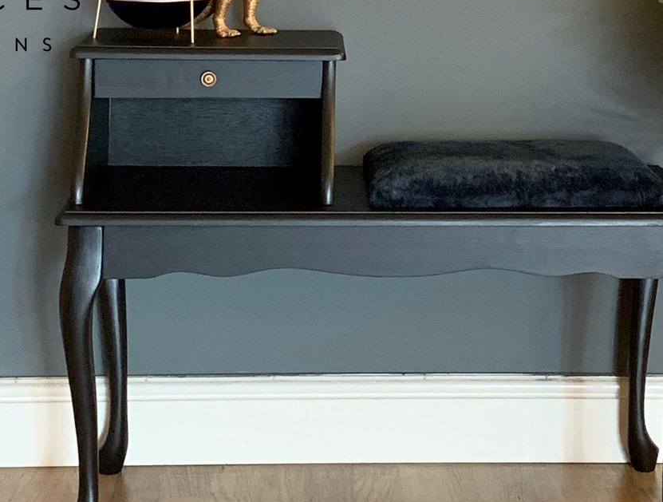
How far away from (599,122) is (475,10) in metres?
0.35

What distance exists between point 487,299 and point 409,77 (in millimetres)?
511

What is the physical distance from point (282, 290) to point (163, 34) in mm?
613

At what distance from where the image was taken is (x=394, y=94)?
8.51 feet

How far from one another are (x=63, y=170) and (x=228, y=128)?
36 centimetres

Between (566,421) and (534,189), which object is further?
(566,421)

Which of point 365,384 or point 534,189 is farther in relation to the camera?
point 365,384

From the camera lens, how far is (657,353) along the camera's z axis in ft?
9.00

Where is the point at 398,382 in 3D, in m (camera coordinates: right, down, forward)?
(0.15, 0.28, 2.72)

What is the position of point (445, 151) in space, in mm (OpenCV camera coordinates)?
(214, -187, 2333)

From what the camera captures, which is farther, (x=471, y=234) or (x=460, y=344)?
(x=460, y=344)

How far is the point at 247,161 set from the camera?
260 cm

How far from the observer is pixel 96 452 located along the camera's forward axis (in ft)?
7.84

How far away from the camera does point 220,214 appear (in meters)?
2.17

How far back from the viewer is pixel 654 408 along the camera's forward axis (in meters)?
2.75

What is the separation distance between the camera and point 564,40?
2565 millimetres

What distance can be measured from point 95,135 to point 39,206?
33cm

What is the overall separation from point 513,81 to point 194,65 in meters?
0.71

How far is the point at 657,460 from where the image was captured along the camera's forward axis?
271cm

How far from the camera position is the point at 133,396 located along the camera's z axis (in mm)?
2737

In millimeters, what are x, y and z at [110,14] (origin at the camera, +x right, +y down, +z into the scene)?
(-451, -483, 2572)
